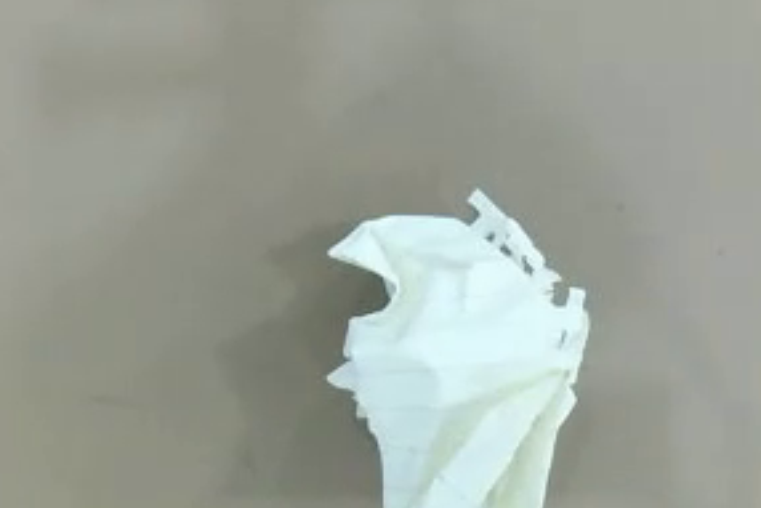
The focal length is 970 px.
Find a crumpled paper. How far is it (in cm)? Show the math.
Position in the image: (464, 410)
Opposite edges: (328, 375), (576, 380)
Size in the image = √((576 - 328)² + (380 - 375)²) = 248 px
Physical size ≈ 4.7 cm
Depth = focal length · physical size / size in the image = 970 · 4.7 / 248 = 18.4 cm
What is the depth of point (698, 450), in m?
0.222
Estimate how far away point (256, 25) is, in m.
0.184
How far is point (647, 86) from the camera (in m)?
0.196
